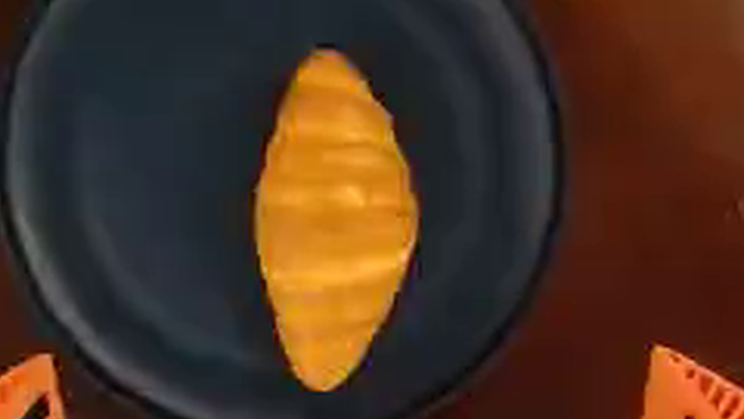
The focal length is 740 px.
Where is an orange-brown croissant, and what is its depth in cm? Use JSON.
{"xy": [333, 200], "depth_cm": 29.9}
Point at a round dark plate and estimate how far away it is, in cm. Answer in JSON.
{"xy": [159, 51], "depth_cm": 34.2}
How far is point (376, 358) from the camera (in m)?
0.34
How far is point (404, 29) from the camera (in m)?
0.33
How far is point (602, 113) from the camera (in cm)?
33.6
